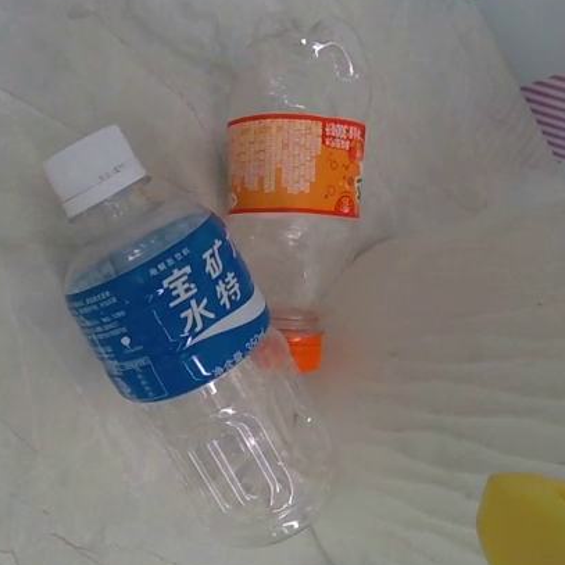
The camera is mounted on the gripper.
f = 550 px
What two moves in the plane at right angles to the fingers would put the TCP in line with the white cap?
Just 37 mm left and 31 mm up.

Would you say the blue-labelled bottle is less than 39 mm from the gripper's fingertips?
nope

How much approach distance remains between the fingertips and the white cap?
Around 109 mm to go.

